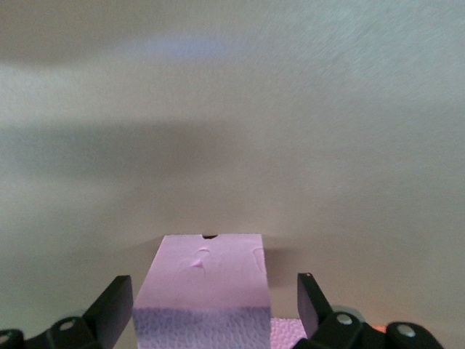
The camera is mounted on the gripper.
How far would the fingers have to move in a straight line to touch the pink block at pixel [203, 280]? That's about 0.031 metres.
